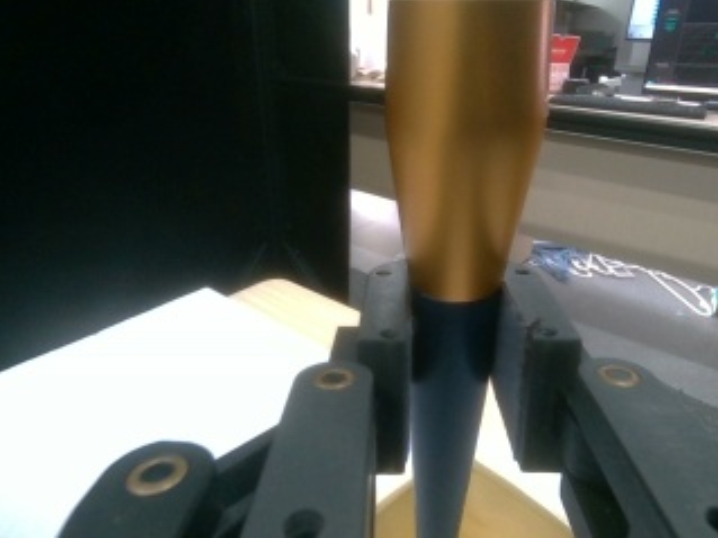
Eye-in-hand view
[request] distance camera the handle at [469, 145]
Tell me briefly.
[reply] The camera sees the handle at [469, 145] at a depth of 2.6in.
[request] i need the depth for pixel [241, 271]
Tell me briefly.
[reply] In this image, the depth of pixel [241, 271] is roughly 57.8in.
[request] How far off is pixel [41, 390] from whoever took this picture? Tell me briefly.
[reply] From the lens, pixel [41, 390] is about 16.4in away.
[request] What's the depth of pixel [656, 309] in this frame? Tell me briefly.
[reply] The depth of pixel [656, 309] is 69.2in.
